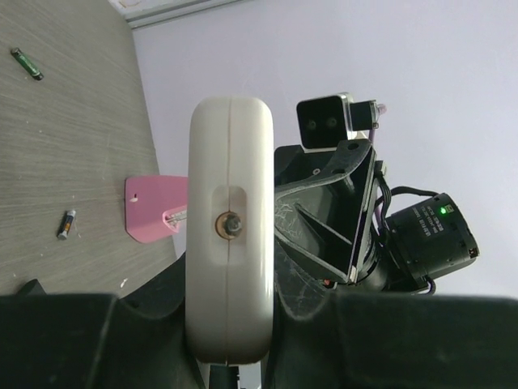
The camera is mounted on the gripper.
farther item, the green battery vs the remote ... green battery
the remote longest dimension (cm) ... 6
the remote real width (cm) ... 2
